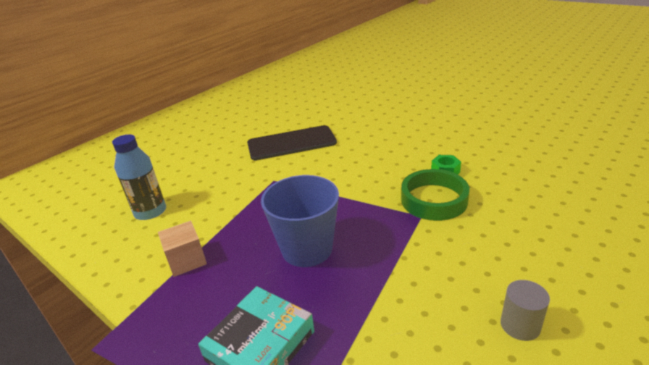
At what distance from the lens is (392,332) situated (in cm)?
45.1

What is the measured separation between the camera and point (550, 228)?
561 millimetres

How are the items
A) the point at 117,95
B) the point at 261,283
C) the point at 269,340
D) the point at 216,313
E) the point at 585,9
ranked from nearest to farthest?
1. the point at 269,340
2. the point at 216,313
3. the point at 261,283
4. the point at 117,95
5. the point at 585,9

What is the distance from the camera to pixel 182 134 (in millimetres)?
876

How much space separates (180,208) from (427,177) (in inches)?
14.61

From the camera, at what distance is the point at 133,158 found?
60.0 cm

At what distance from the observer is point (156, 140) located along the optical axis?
86.1 centimetres

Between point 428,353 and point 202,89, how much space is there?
0.836m

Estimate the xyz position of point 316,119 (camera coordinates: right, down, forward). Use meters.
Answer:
(-0.015, -0.125, 0.881)

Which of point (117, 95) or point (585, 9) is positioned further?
point (585, 9)

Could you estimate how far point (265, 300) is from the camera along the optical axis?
46.0cm

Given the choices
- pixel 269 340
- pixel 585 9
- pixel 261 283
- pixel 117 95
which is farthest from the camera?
pixel 585 9

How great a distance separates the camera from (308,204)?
57.0 centimetres

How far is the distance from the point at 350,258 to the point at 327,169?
0.213 meters

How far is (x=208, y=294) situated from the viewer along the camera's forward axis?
0.513 metres

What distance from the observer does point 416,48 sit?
120.8 cm

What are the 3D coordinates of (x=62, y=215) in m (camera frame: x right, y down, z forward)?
(-0.398, 0.050, 0.673)

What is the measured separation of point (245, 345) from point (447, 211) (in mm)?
312

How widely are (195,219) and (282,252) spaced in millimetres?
170

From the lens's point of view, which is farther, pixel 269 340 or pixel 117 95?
pixel 117 95

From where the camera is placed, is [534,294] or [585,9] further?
[585,9]

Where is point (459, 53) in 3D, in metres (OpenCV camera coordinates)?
(0.348, -0.331, 1.140)

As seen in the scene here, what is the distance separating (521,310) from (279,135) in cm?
53.0
